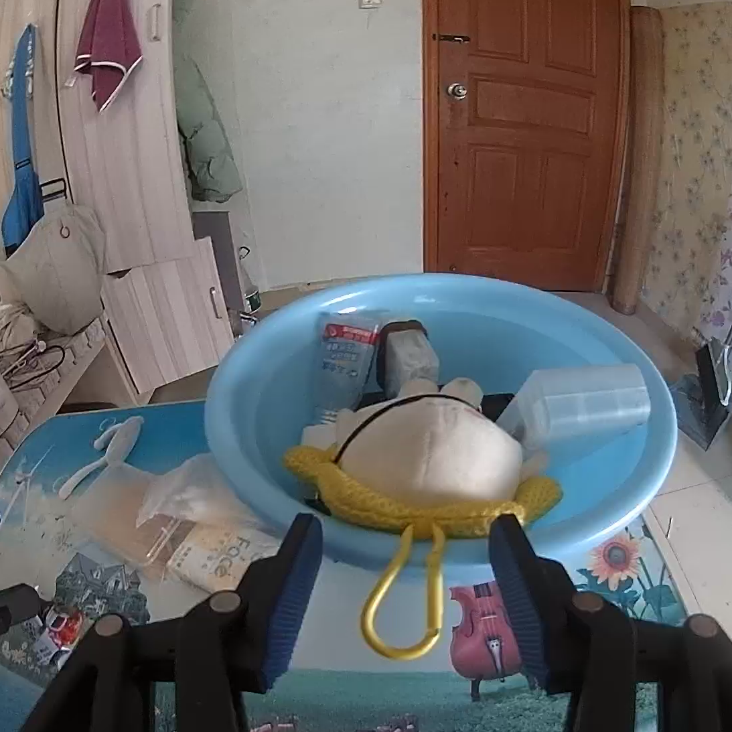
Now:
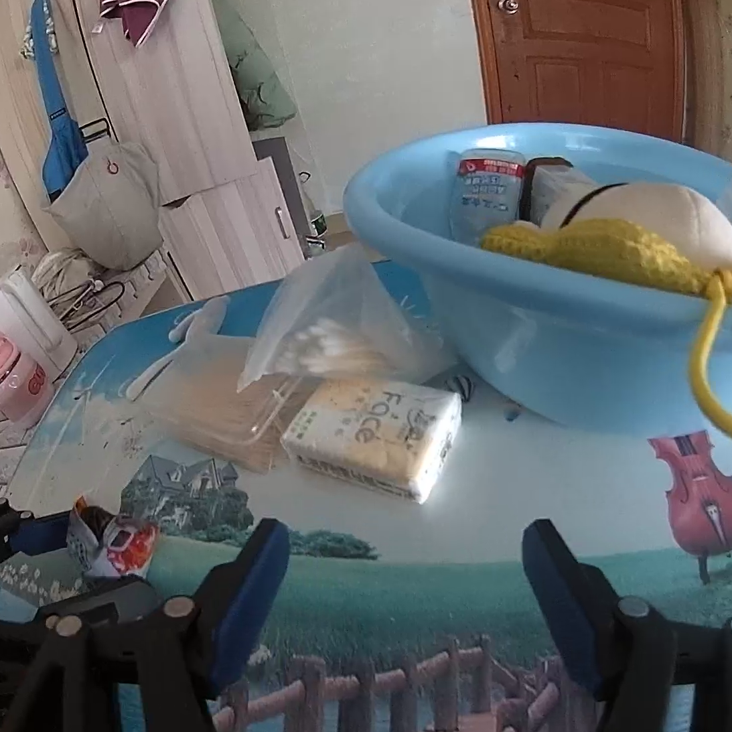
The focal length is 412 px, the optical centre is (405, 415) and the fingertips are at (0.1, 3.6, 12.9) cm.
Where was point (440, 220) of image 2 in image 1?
[304, 380]
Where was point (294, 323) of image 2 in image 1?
[173, 488]
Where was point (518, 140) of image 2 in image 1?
[383, 296]
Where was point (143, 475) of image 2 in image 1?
[72, 568]
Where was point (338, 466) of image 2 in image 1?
[204, 589]
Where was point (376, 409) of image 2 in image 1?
[231, 551]
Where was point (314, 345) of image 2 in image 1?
[186, 505]
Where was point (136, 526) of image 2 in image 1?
[68, 613]
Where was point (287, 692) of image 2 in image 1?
out of view
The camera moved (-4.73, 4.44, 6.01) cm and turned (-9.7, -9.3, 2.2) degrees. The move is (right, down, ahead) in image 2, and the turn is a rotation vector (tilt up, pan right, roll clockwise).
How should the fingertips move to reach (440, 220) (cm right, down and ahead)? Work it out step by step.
In image 1: (304, 380)
Lens distortion: too large to triangulate
Depth ≈ 22.0 cm
Right of the camera ≈ 2.0 cm
Down from the camera ≈ -11.4 cm
From the fingertips = (right, down, depth) − fingertips = (2.0, -11.4, 22.0) − (0.1, 3.6, 12.9) = (1.9, -15.0, 9.1) cm
Between the fingers? no
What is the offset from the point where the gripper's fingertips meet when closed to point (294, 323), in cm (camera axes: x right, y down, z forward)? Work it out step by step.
In image 1: (173, 488)
Lens distortion: too large to triangulate
Depth ≈ 14.1 cm
Right of the camera ≈ -4.0 cm
Down from the camera ≈ -3.3 cm
From the fingertips = (right, down, depth) − fingertips = (-4.0, -3.3, 14.1) − (0.1, 3.6, 12.9) = (-4.1, -6.9, 1.2) cm
Between the fingers? no
